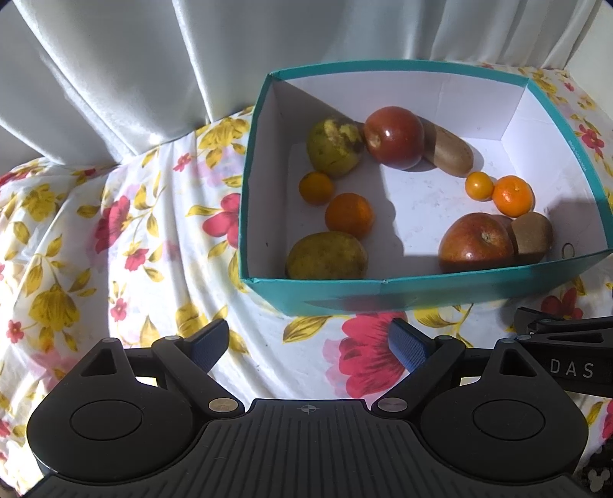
[INFO] which farther the floral cloth @ (126, 230) vs the spotted pear @ (334, 146): floral cloth
[INFO] the red apple @ (474, 244) vs point (463, 161) nearer camera: red apple @ (474, 244)
[INFO] viewer distance to the yellow-green pear @ (326, 256) (centimetres): 20.6
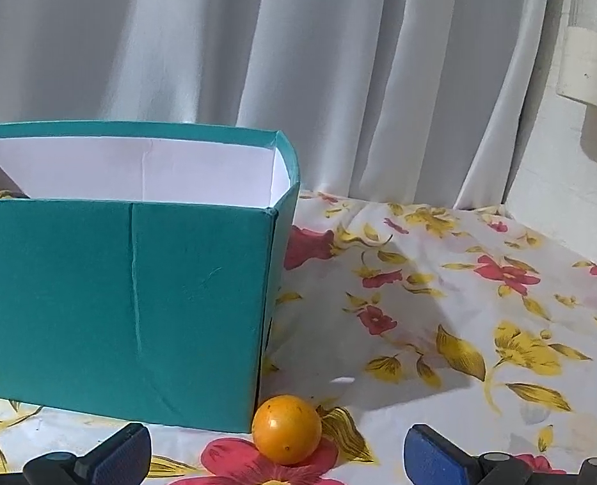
[INFO] which farther point (325, 277) vs point (141, 111): point (141, 111)
[INFO] point (400, 185) vs the small orange fruit @ (286, 429) nearer camera: small orange fruit @ (286, 429)
[INFO] viewer distance to point (595, 425) (centimetres): 23.9
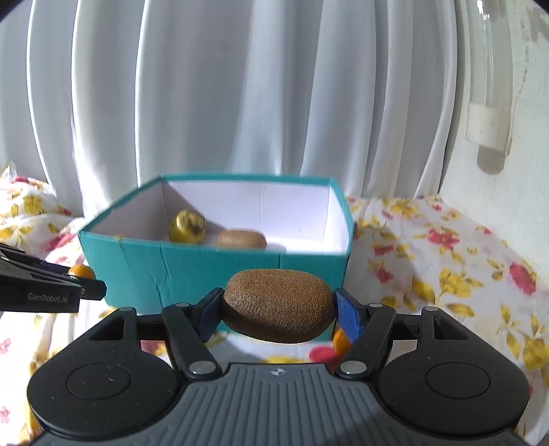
[INFO] which farther point (82, 126) vs the teal box @ (192, 271): point (82, 126)
[INFO] the brown kiwi @ (279, 310) vs point (219, 61) nearer camera: brown kiwi @ (279, 310)
[INFO] viewer distance to point (407, 62) (centimetres): 39.6
